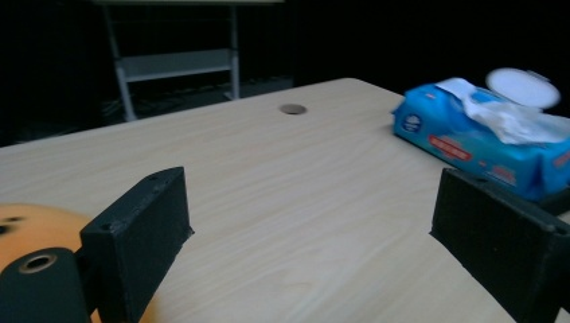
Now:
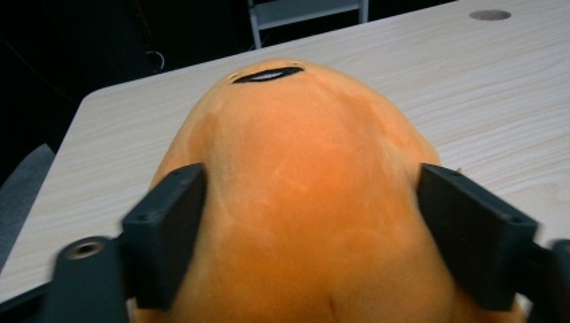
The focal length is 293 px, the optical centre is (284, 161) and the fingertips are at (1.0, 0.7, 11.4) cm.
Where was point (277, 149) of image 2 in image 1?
out of view
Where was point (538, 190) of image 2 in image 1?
[272, 277]
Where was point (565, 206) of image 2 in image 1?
[286, 290]
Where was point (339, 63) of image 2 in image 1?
[157, 153]
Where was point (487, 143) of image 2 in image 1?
[251, 235]
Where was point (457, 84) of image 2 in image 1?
[248, 176]
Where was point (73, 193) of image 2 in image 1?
out of view
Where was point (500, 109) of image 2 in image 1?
[271, 201]
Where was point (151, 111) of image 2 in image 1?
out of view
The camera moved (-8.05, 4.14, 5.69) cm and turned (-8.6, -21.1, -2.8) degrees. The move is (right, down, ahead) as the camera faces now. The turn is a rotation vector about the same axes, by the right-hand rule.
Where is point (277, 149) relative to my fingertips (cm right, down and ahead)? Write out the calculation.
In image 1: out of view, so can't triangulate
Depth by eye ≈ 8.3 cm
Right of the camera = (x − centre x) × depth ÷ focal length = (277 − 284) × 8.3 ÷ 293 = -0.2 cm
Down from the camera = (y − centre y) × depth ÷ focal length = (149 − 161) × 8.3 ÷ 293 = -0.3 cm
Offset = (right, down, depth) − fingertips = (-0.2, -0.3, 8.3) − (1.0, 0.7, 11.4) = (-1.2, -1.0, -3.1) cm
If I closed now, would that point be between the fingertips? no
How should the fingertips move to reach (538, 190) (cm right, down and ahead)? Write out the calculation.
In image 1: (272, 277)
Lens distortion: small
Corrected for the turn = (272, 277) rotated by (8.6, 21.1, 2.8) degrees = (377, 235)
Disparity in x = 377 − 538 = -161 px
Pixels from centre = 377 − 284 = 93 px
Depth = (focal length × move right − pixels from centre × move ahead) ÷ disparity = (293 × (-8.05) − 93 × 5.69) ÷ (-161) = (-2358.65 − 529.17) ÷ (-161) = -2887.82 ÷ (-161) = 17.9 cm
Right of the camera ≈ 15.7 cm
Down from the camera ≈ 1.8 cm
Offset = (right, down, depth) − fingertips = (15.7, 1.8, 17.9) − (1.0, 0.7, 11.4) = (14.7, 1.1, 6.5) cm
If I closed now, would that point be between the fingertips? no
